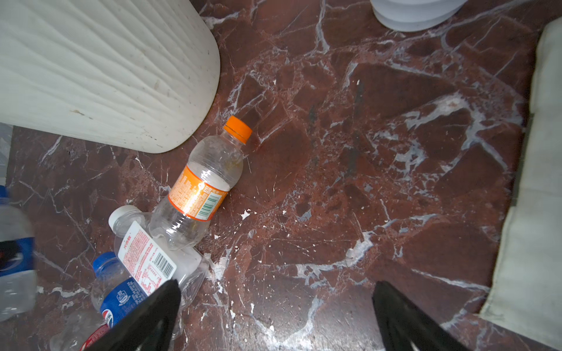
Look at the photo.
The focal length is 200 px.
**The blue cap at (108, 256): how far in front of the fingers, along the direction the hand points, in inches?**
About 5.8 inches, forward only.

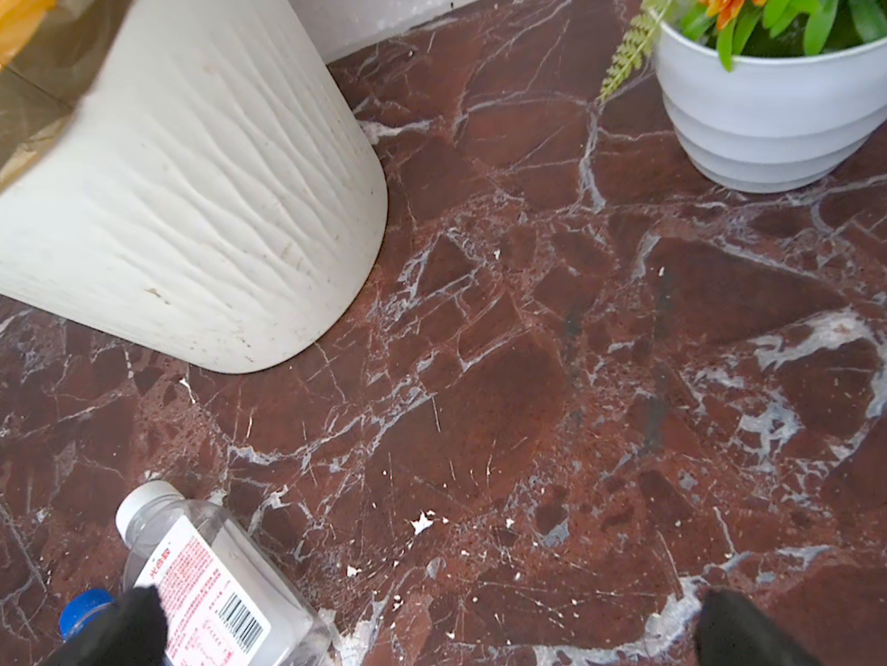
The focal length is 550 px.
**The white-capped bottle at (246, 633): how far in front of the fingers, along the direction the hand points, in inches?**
About 4.7 inches, forward only.

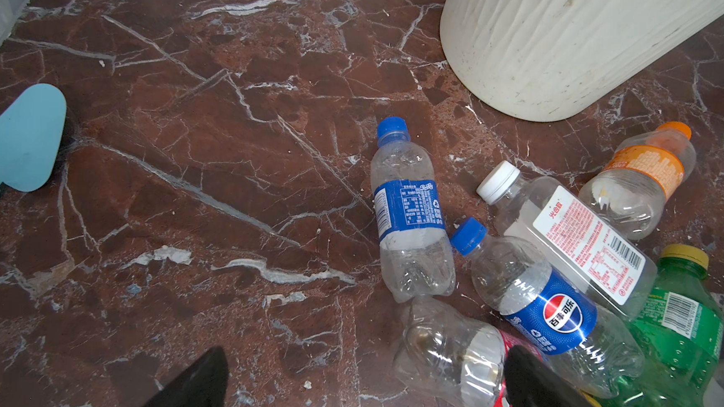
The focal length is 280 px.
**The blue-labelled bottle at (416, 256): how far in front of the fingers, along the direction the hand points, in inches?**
About 4.3 inches, forward only.

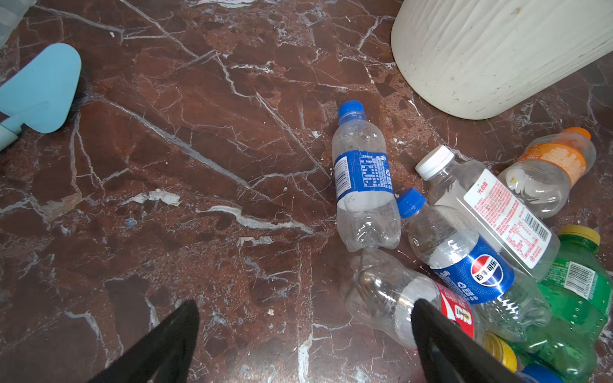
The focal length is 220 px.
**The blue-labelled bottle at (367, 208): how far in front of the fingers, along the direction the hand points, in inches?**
About 4.1 inches, forward only.

